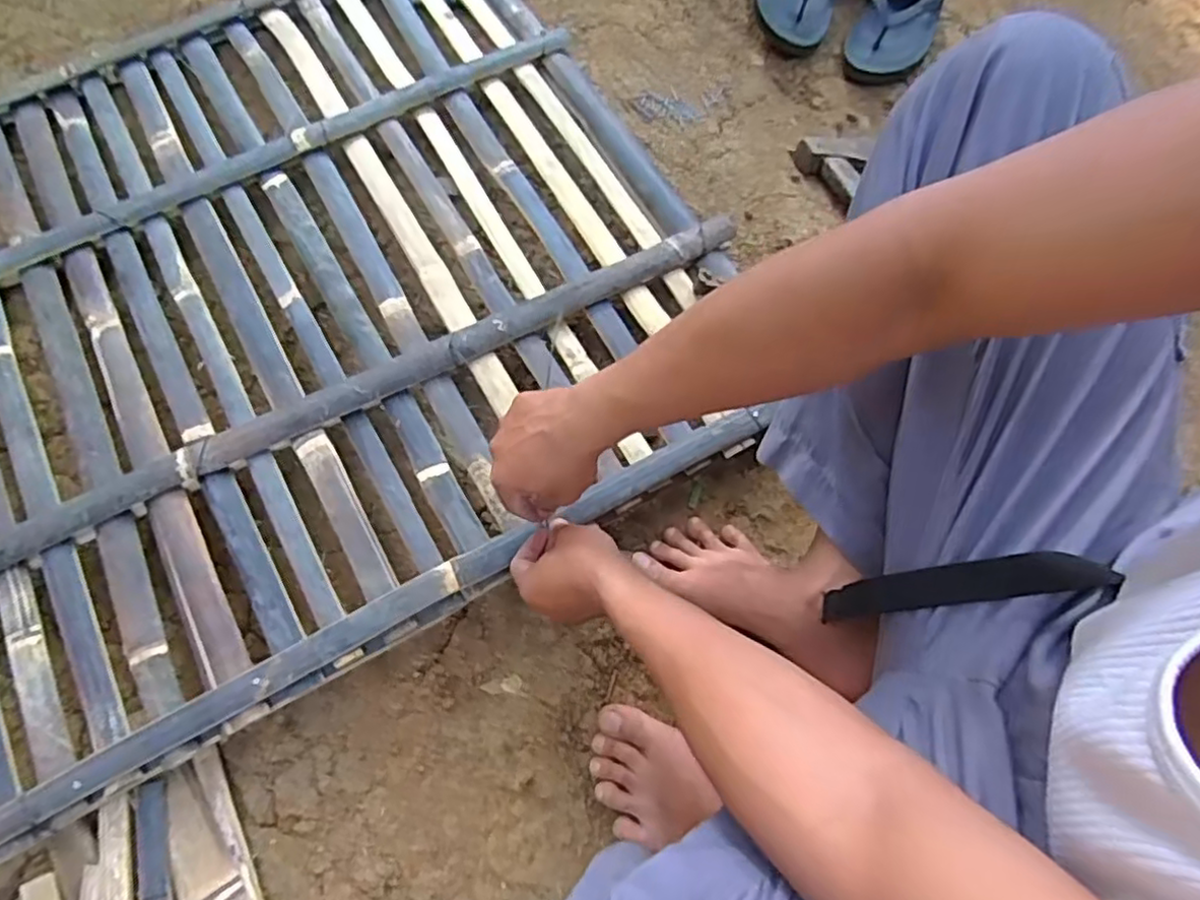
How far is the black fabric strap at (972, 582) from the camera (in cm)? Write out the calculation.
Endpoints: (823, 603), (1122, 574)
Real size ≈ 18.6 cm
Size in the image = sqrt((1122 - 823)^2 + (603 - 574)^2) = 300 px
Focal length ≈ 670 px
Distance from the camera = focal length * real size / size in the image = 670 * 18.6 / 300 = 41.5 cm
